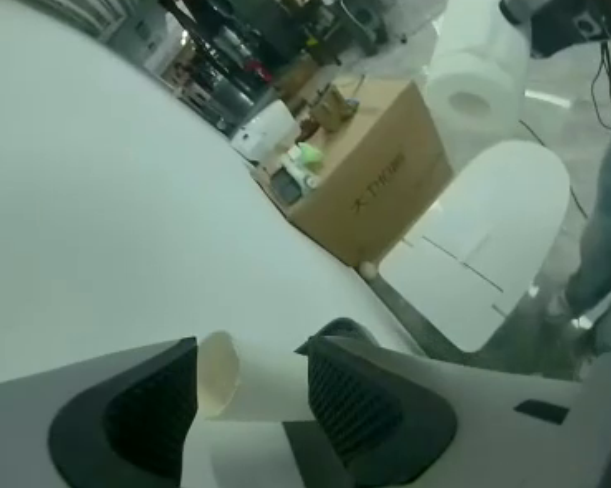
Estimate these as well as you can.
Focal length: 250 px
Input: Quick one: depth of the surface at (219, 15)?
a) 5.28 m b) 3.20 m
Output: b) 3.20 m
Input: If I'm looking through this camera, how far away is the surface at (234, 48)?
a) 2.24 m b) 3.62 m
Output: b) 3.62 m
Input: In this picture, how far from the camera is the surface at (129, 219)?
a) 0.23 m b) 0.12 m
Output: a) 0.23 m
